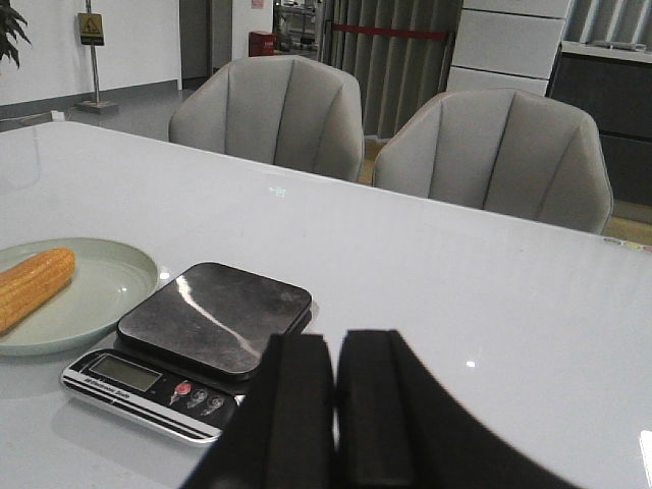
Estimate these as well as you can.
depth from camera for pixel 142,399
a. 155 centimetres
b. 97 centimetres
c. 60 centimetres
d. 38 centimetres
d
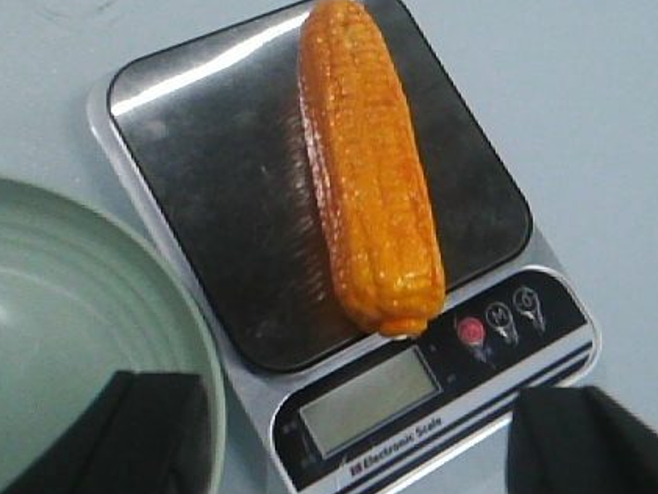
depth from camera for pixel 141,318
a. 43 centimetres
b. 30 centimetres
b
